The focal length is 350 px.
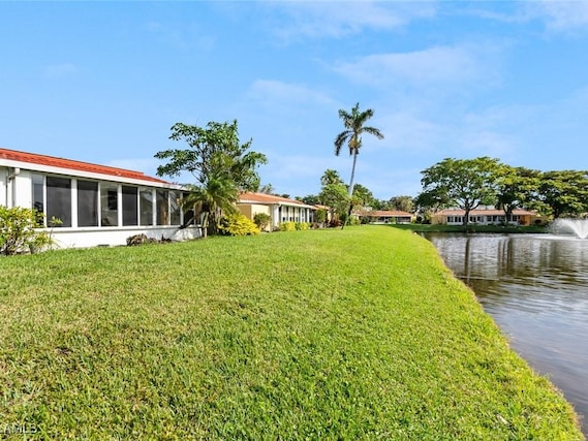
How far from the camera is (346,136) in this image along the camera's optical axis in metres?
42.5

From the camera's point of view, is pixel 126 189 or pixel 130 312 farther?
pixel 126 189

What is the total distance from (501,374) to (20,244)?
11742mm

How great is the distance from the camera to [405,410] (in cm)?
366

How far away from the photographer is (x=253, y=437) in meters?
3.07

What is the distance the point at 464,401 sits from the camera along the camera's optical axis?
396 centimetres

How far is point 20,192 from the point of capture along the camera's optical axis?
10682mm

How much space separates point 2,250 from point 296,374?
9.49 m

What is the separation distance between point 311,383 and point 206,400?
3.82ft

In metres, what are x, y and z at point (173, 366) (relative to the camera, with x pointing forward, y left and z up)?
(3.79, 1.31, -1.58)

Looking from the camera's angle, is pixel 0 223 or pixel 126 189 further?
pixel 126 189

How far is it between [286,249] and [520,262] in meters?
14.8

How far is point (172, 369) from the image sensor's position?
3727 millimetres

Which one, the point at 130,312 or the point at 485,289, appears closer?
the point at 130,312

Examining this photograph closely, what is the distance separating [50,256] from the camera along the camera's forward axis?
861 cm

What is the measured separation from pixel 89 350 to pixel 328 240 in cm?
1348

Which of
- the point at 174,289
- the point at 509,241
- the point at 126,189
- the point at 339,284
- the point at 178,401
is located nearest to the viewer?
the point at 178,401

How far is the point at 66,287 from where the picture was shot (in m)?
5.67

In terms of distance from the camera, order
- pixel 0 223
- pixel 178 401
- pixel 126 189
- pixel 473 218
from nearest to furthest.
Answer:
pixel 178 401
pixel 0 223
pixel 126 189
pixel 473 218

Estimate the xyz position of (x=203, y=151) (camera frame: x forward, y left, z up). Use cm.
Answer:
(2239, 584, 445)

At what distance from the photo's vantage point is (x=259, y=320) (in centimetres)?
515

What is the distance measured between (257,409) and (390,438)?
1275mm

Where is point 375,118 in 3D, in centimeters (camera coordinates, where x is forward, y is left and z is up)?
(4202, -990, 1240)
